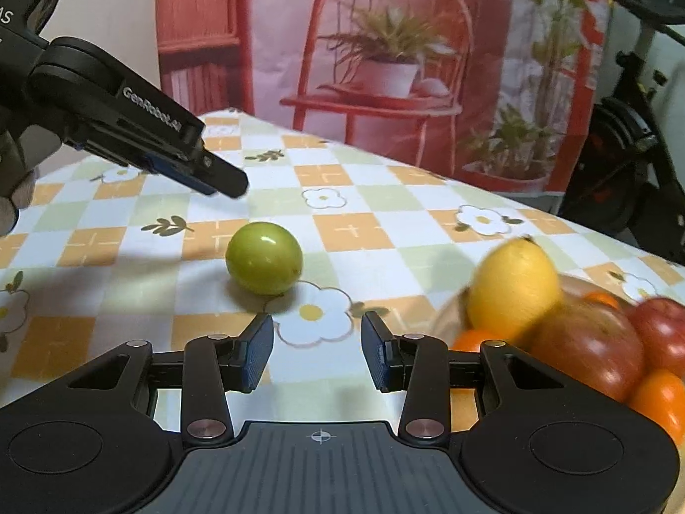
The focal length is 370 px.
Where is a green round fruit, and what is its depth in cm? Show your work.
Position in the image: (263, 254)
Endpoints: (230, 241), (299, 276)
Apparent size = √((299 - 230)² + (276 - 241)²) = 77 px
Physical size ≈ 4.7 cm
Distance = focal length × physical size / apparent size = 370 × 4.7 / 77 = 22.6 cm
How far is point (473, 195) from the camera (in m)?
0.374
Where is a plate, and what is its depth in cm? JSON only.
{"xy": [448, 324], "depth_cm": 19.2}
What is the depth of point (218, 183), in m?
0.206
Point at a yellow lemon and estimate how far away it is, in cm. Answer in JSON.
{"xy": [514, 288], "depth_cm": 16.8}
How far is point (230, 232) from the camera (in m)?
0.294
